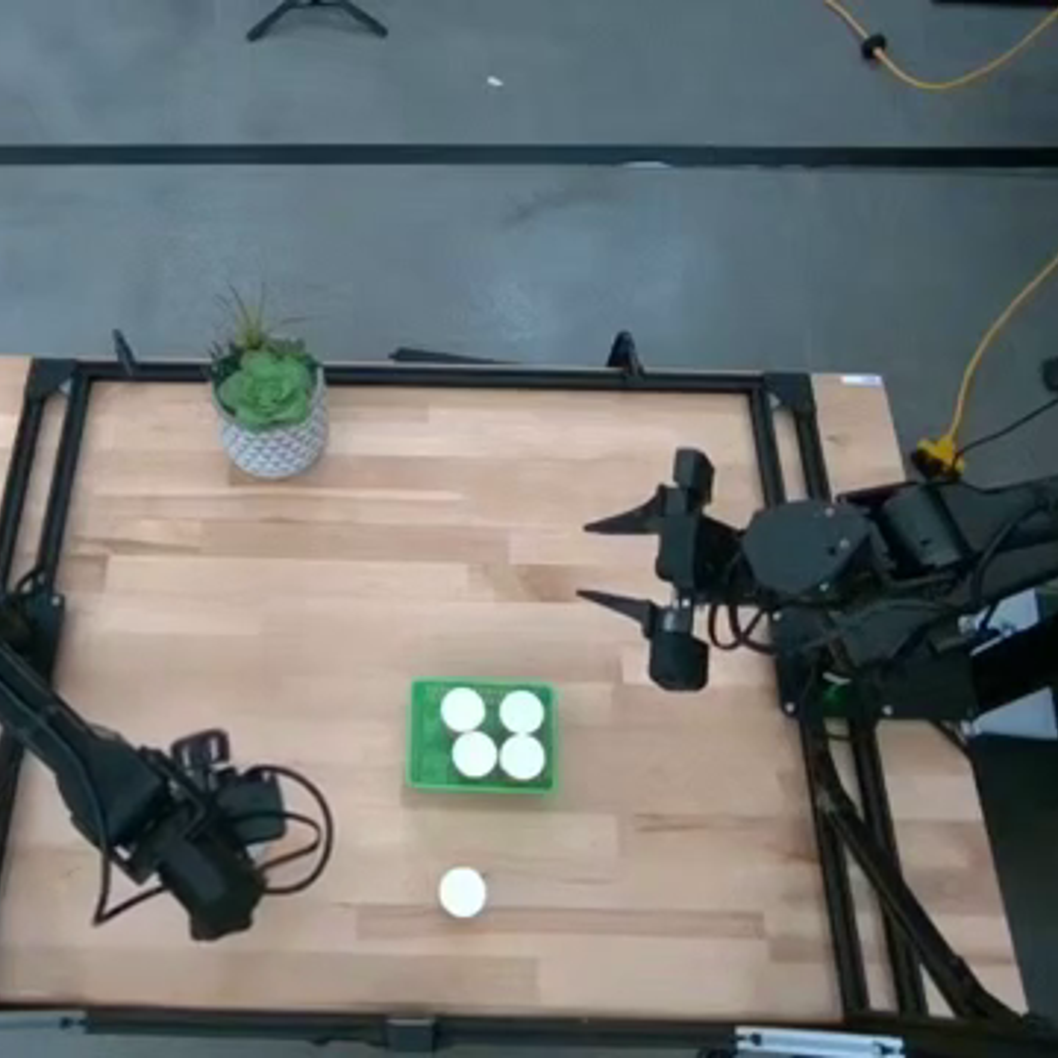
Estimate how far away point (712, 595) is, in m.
0.653
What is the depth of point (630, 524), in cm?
76.3
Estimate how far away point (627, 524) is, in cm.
76.3
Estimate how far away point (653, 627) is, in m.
0.726
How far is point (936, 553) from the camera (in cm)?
62.9
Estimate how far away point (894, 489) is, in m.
0.660
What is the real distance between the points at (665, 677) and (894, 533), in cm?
18.7
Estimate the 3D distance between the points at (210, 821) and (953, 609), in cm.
69.3
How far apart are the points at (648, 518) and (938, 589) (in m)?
0.207
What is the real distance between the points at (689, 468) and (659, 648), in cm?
14.1
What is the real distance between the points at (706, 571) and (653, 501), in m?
0.093
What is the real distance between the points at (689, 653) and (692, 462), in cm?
14.7
